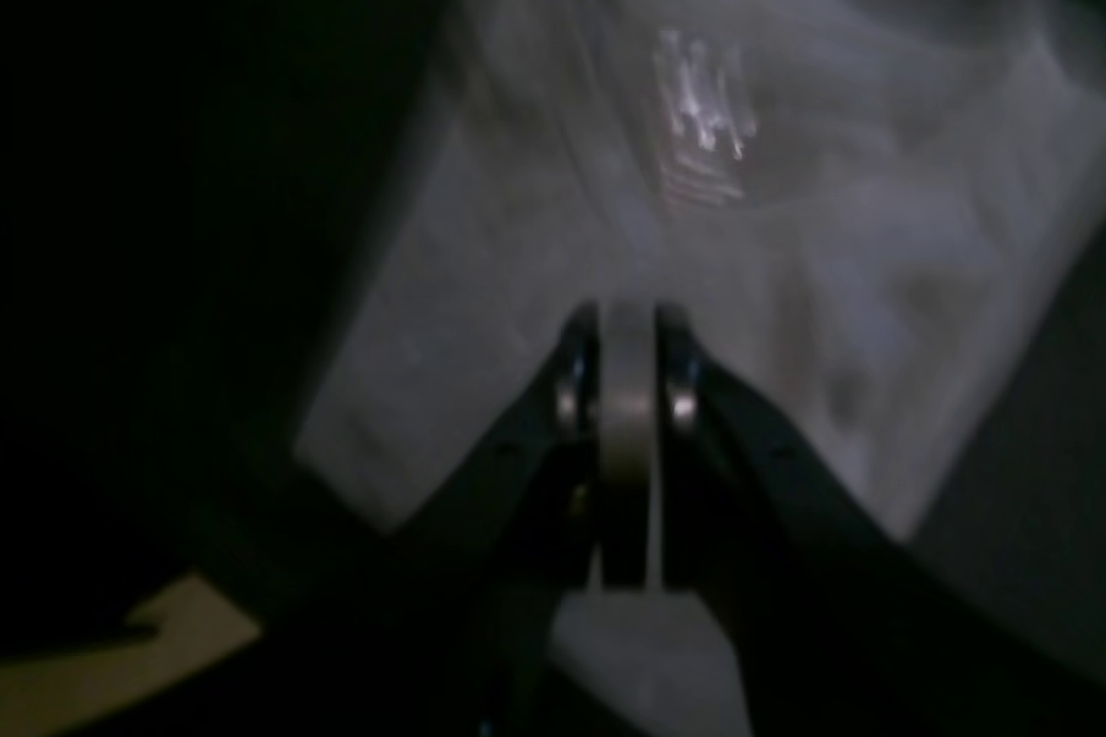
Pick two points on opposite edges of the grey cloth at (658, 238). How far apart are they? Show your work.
True span ≈ 23.7 cm
Endpoints: (386, 233), (1082, 248)
Span in the image = √((1082 - 386)² + (248 - 233)²) = 696 px
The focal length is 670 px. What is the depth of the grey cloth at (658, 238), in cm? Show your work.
Distance = focal length · true span / span in the image = 670 · 23.7 / 696 = 22.8 cm
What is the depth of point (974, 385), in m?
0.202
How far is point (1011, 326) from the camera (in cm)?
20.0
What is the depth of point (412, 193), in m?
0.257
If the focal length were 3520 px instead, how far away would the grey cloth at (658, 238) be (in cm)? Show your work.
Distance = focal length · true span / span in the image = 3520 · 23.7 / 696 = 119.9 cm
